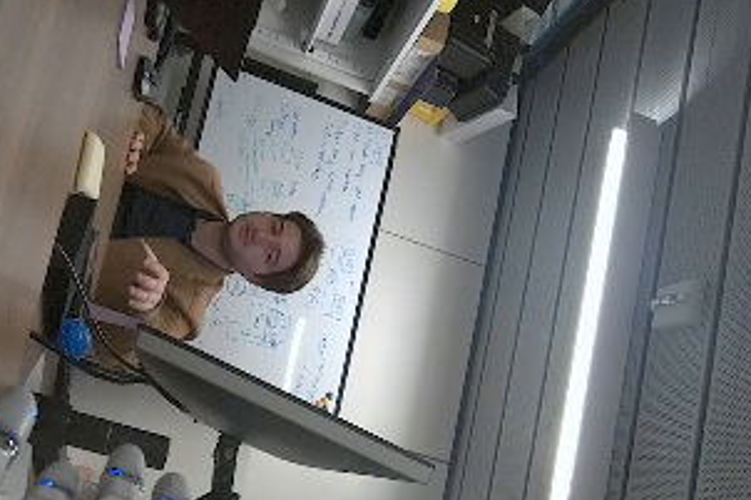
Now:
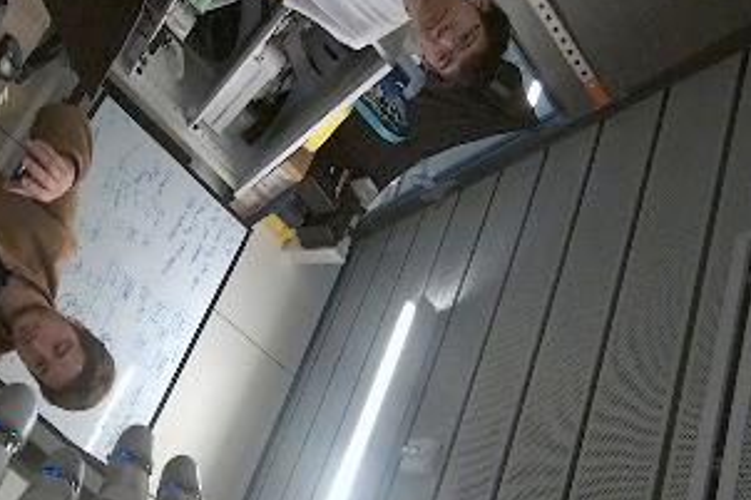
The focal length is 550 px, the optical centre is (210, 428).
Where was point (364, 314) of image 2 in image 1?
[556, 166]
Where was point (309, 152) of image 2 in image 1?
[445, 14]
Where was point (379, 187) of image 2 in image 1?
[540, 10]
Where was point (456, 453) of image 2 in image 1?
[731, 285]
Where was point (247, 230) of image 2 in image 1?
[393, 131]
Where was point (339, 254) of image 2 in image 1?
[507, 111]
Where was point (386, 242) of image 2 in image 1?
[564, 70]
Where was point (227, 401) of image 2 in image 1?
[416, 318]
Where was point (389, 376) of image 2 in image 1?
[611, 225]
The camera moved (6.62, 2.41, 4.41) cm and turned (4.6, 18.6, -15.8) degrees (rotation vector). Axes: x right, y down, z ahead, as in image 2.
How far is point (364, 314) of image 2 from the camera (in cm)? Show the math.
Match in image 1: (556, 166)
Lens distortion: small, but non-square pixels can throw off triangulation
Depth by eye ≈ 251.1 cm
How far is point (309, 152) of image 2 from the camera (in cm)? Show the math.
Match in image 1: (445, 14)
Lens distortion: small, but non-square pixels can throw off triangulation
Depth by eye ≈ 209.4 cm
